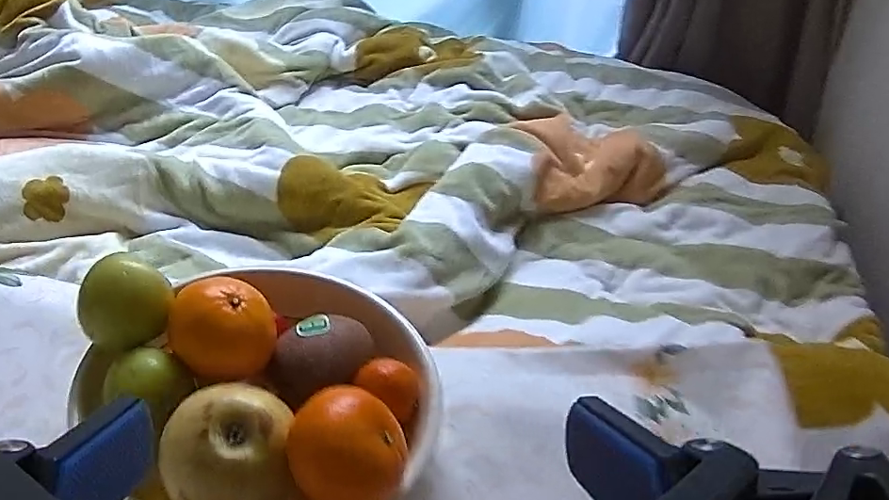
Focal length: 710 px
If you subtract the horizontal image position of the large orange at (346, 443) from that of the green apple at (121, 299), measured from the left edge, is the result positive?

no

If this photo were rotated 180 degrees, which side of the green apple would the large orange at (346, 443) be on: right or left?

left

Reading the photo row by row from the bottom, which of the large orange at (346, 443) or the kiwi would you reach first?

the large orange

With image rows numbered from the top starting at zero, is the row number of the green apple smaller than that of the large orange at (346, 443)?

yes

